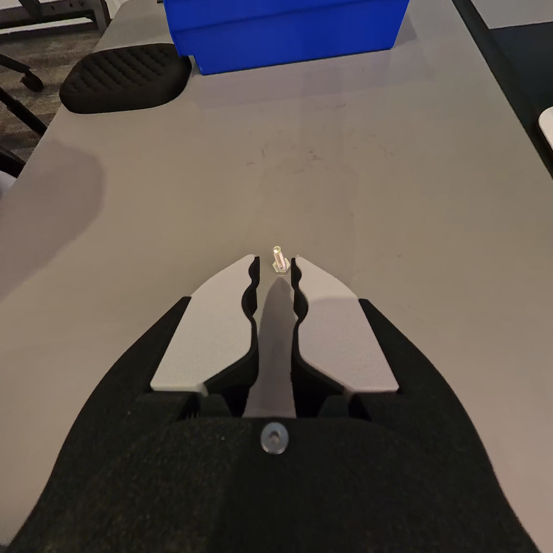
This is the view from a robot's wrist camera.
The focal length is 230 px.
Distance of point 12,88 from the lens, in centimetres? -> About 186.6 centimetres
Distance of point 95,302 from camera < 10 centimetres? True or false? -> False
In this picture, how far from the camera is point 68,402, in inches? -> About 7.0 inches
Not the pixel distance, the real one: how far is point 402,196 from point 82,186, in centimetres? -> About 35.1 centimetres
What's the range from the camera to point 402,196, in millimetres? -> About 219 millimetres
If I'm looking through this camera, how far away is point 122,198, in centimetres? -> About 25.7 centimetres
